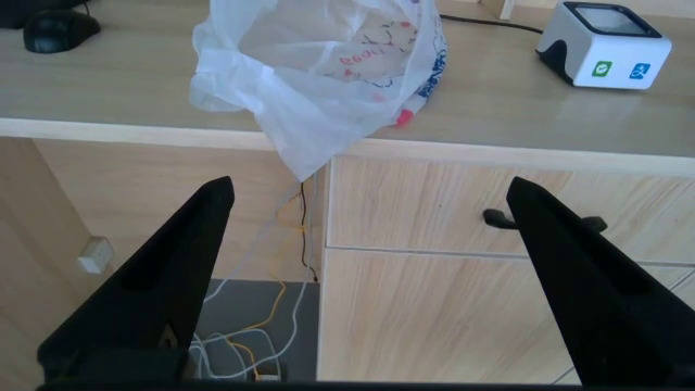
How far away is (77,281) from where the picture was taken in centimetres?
101.6

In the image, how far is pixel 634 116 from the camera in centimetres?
37.0

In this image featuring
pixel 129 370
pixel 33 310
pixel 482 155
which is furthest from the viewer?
pixel 33 310

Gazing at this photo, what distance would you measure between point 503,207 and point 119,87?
0.394 m

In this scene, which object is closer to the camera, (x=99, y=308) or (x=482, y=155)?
(x=99, y=308)

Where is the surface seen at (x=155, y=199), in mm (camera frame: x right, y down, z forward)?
(-521, -10, 969)

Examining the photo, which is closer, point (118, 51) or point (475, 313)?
point (118, 51)

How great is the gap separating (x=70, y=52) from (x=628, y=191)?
1.976 ft

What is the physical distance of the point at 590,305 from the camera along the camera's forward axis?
0.087 m

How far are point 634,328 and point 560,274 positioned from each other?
0.027 metres

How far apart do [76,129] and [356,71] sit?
0.266 meters

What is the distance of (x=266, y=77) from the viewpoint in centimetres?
23.6

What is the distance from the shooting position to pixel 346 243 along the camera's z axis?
39.2 centimetres

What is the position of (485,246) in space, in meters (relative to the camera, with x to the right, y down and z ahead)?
(0.152, 0.048, 0.396)

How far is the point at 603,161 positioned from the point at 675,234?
6.39 inches

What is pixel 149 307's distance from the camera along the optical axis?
0.075 m

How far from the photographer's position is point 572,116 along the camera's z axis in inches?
14.15

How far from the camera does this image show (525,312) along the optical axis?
1.633 ft

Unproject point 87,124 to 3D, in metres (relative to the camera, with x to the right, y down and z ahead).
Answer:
(-0.216, -0.065, 0.295)

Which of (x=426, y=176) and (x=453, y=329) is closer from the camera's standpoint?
(x=426, y=176)

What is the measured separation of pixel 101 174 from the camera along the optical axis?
909 mm

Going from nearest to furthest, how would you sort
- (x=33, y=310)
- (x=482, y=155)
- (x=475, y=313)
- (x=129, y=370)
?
(x=129, y=370) < (x=482, y=155) < (x=475, y=313) < (x=33, y=310)

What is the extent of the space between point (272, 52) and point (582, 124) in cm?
32.5
